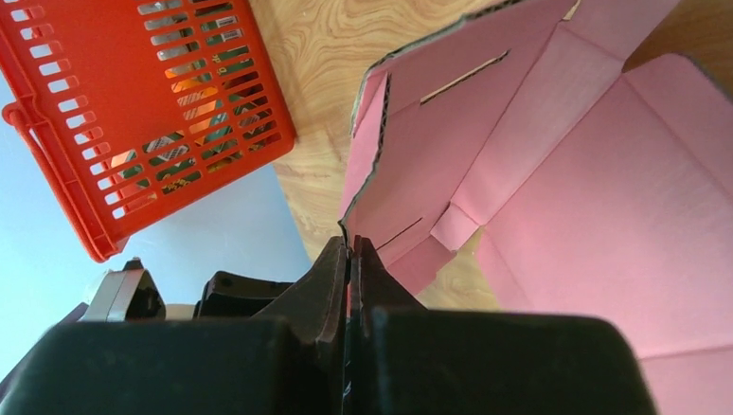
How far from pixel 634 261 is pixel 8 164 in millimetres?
768

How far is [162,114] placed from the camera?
39.7cm

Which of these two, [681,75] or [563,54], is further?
[563,54]

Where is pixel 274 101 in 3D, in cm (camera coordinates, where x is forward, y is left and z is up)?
(45.4, 10.5, 12.0)

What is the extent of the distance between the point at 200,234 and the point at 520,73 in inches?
25.64

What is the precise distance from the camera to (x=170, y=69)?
1.312 ft

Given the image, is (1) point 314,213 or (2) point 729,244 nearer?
(2) point 729,244

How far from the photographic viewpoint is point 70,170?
1.169 feet

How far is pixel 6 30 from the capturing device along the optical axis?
1.059 ft

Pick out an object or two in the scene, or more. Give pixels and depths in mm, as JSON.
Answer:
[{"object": "box", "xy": [613, 192], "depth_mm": 147}]

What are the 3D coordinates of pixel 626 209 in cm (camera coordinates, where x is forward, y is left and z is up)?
(14.5, -9.1, -0.1)

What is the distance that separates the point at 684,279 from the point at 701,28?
77 mm

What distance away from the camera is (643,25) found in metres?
0.119

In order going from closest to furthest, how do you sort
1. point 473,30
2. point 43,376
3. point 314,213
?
1. point 43,376
2. point 473,30
3. point 314,213

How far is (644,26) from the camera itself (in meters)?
0.119

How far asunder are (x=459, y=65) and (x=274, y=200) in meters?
0.652

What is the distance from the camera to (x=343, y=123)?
1.132ft

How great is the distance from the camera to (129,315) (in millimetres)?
210
